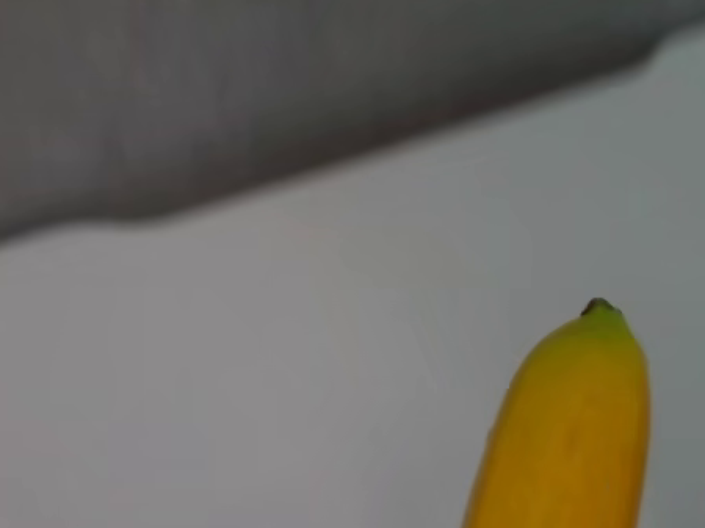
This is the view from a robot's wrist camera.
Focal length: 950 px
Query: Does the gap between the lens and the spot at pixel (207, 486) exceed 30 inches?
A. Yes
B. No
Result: B
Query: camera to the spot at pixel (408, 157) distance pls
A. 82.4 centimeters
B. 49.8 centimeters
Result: B
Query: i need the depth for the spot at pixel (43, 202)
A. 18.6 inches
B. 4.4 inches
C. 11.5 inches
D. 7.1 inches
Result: A
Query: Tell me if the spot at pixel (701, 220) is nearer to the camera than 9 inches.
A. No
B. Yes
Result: A
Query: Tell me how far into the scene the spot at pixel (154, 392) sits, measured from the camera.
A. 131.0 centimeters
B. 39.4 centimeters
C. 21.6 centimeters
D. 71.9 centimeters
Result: B
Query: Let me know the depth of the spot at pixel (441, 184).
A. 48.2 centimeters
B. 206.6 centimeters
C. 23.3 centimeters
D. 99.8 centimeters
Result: A
